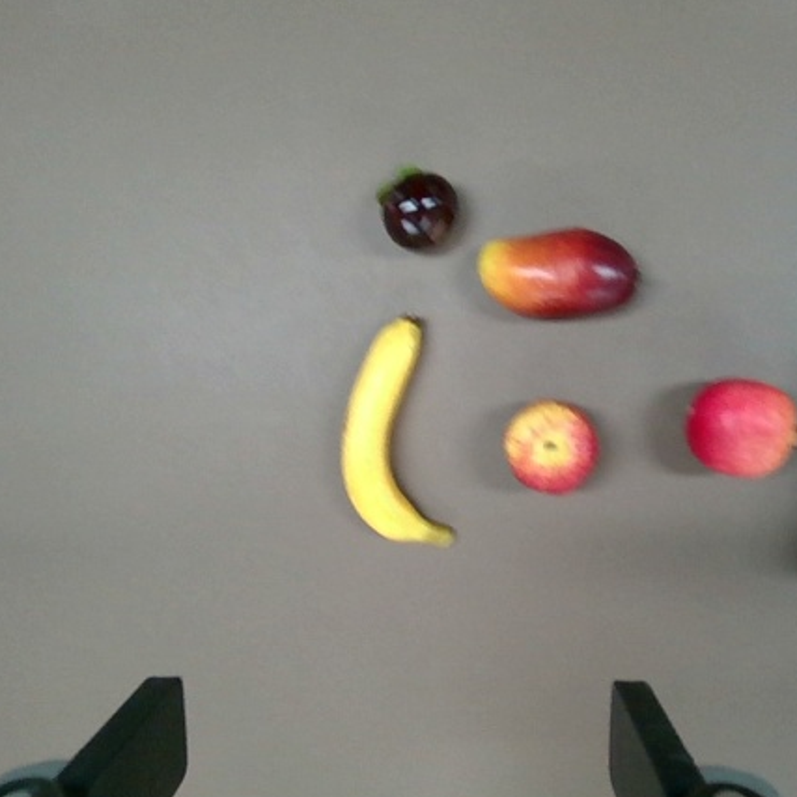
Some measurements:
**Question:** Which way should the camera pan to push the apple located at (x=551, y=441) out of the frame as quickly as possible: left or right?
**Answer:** Left.

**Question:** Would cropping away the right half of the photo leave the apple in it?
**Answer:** No.

